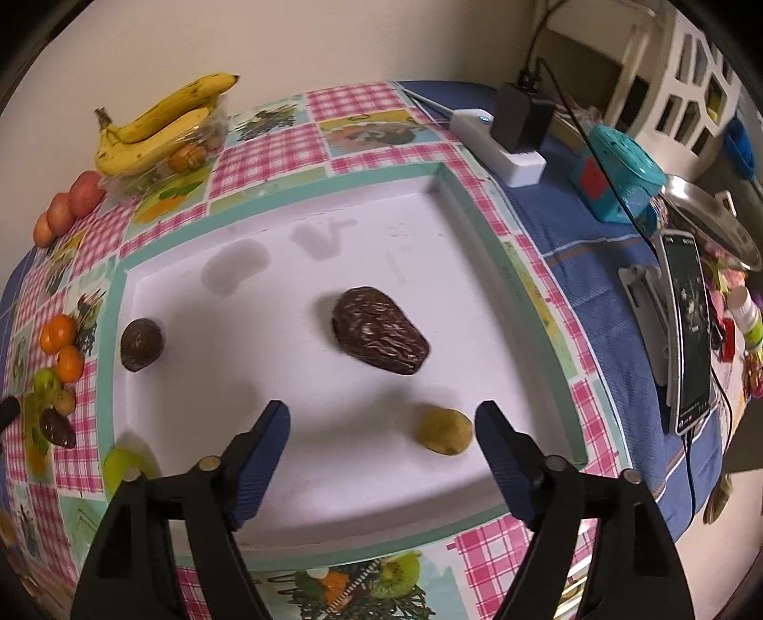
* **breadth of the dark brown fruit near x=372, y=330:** 3.3 cm
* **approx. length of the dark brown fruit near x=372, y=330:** 5.4 cm
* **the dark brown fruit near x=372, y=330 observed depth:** 14.2 cm
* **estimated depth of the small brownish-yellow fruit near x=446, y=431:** 13.3 cm
